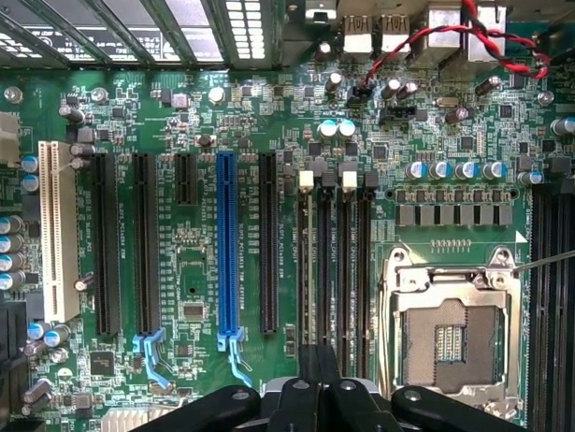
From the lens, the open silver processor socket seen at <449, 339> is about 19.4 cm away.
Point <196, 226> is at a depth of 18.9 cm.
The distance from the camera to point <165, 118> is 18.6 cm.
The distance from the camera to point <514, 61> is 19.0 cm.
